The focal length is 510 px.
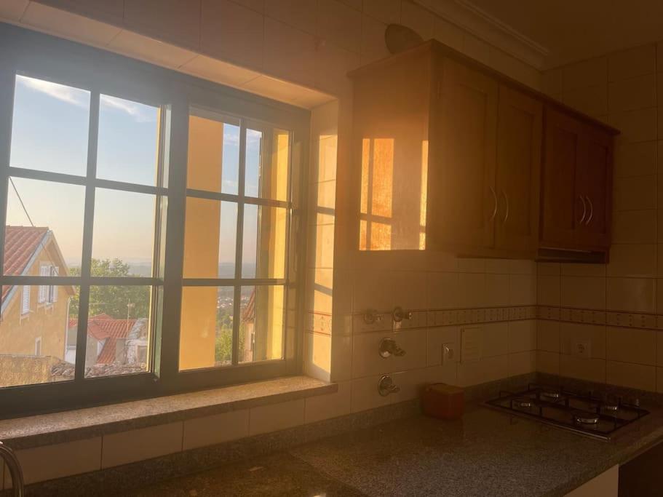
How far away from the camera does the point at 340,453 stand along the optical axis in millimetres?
1680

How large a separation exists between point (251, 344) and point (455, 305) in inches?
39.6

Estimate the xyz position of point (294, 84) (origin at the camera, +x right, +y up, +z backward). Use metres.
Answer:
(-0.13, 0.57, -1.77)

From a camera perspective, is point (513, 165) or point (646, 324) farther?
point (646, 324)

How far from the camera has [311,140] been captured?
6.60 feet

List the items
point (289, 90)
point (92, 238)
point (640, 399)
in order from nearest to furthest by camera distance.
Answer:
1. point (92, 238)
2. point (289, 90)
3. point (640, 399)

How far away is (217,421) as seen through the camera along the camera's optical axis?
5.17ft

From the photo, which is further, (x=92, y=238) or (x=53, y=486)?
(x=92, y=238)

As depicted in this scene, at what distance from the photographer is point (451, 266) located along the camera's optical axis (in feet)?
7.77

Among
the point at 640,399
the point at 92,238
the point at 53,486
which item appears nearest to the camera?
the point at 53,486

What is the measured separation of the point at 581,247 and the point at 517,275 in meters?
0.45

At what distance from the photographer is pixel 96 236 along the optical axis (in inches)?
60.2

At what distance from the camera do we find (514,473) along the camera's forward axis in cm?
156

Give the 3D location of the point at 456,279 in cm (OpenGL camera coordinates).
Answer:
(58, -15, -239)

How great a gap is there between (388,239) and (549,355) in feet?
5.08

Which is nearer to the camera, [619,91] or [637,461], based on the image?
[637,461]

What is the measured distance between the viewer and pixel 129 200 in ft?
5.25

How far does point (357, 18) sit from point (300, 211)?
0.77 meters

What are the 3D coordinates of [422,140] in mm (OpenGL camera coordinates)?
(300, 355, -1687)

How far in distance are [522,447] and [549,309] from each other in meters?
1.21

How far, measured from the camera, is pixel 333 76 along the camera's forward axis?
1.88 metres

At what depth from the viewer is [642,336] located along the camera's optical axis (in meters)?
2.49

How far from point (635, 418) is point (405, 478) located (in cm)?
122
